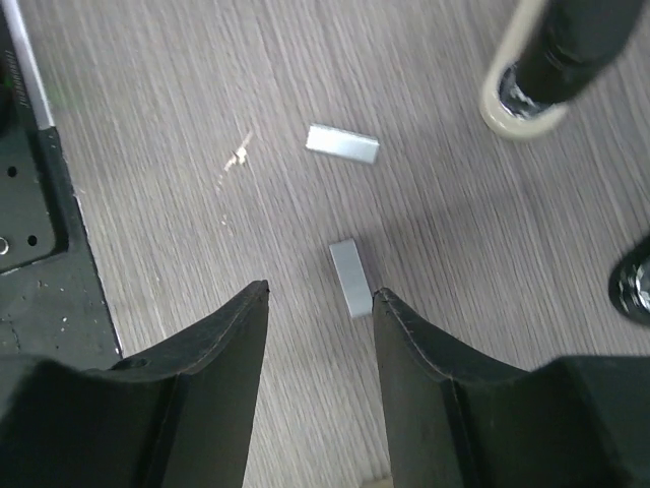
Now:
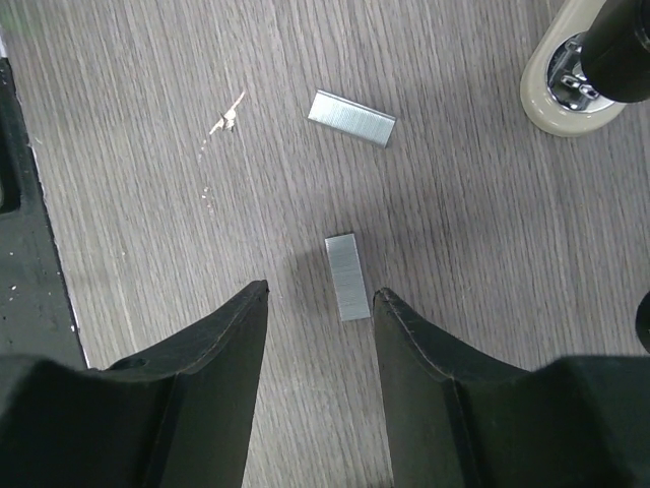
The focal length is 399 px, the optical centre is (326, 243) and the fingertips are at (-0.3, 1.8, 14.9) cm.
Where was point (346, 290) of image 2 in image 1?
[353, 289]
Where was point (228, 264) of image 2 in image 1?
[248, 279]
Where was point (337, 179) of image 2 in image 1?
[335, 195]
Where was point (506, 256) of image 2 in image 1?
[487, 246]
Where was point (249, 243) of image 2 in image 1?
[265, 258]
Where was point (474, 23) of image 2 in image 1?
[435, 58]
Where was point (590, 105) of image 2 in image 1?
[539, 113]
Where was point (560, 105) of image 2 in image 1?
[514, 115]
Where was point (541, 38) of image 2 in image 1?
[491, 64]
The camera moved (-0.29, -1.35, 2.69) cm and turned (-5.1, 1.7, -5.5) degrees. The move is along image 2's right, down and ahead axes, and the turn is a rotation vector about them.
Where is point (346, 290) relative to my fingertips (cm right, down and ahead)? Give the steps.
In image 1: (353, 289)
Lens distortion: small
With the camera's turn undone = (353, 289) rotated by (5.1, -1.7, 5.5) degrees = (338, 255)
Disparity in y = 255 - 290 = -35 px
Pixels from centre = 255 - 243 = 12 px
Depth = (focal length * move down - pixels from centre * move ahead) / disparity = (399 * (-1.35) - 12 * 2.69) / (-35) = (-538.65 - 32.28) / (-35) = -570.93 / (-35) = 16.3 cm
Right of the camera = (x - centre x) * depth / focal length = (346 - 326) * 16.3 / 399 = 0.8 cm
Down from the camera = (y - centre y) * depth / focal length = (290 - 243) * 16.3 / 399 = 1.9 cm
Offset = (right, down, depth) - fingertips = (0.8, 1.9, 16.3) - (-0.3, 1.8, 14.9) = (1.1, 0.1, 1.4) cm
Would the fingertips close on that exact spot? maybe
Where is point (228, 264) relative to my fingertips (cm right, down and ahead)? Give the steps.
In image 1: (248, 279)
Lens distortion: small
With the camera's turn undone = (248, 279) rotated by (5.1, -1.7, 5.5) degrees = (235, 235)
Disparity in y = 235 - 264 = -29 px
Pixels from centre = 235 - 243 = -8 px
Depth = (focal length * move down - pixels from centre * move ahead) / disparity = (399 * (-1.35) - (-8) * 2.69) / (-29) = (-538.65 - (-21.52)) / (-29) = -517.13 / (-29) = 17.8 cm
Right of the camera = (x - centre x) * depth / focal length = (228 - 326) * 17.8 / 399 = -4.4 cm
Down from the camera = (y - centre y) * depth / focal length = (264 - 243) * 17.8 / 399 = 0.9 cm
Offset = (right, down, depth) - fingertips = (-4.4, 0.9, 17.8) - (-0.3, 1.8, 14.9) = (-4.1, -0.9, 2.9) cm
Would the fingertips close on that exact spot? no
